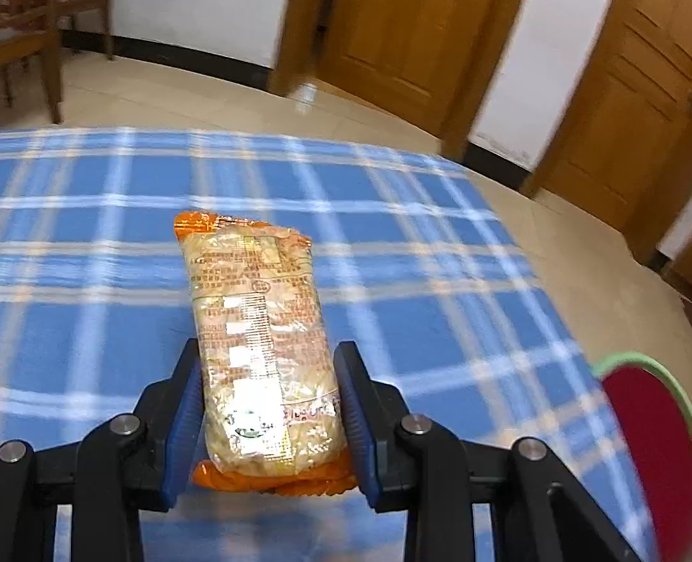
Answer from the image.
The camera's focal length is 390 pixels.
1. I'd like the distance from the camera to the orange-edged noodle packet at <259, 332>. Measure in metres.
0.111
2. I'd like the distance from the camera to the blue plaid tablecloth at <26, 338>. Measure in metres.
0.151
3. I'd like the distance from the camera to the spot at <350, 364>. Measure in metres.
0.106
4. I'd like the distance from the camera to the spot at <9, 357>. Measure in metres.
0.140
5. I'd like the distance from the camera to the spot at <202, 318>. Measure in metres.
0.110
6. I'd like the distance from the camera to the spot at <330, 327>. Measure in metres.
0.222
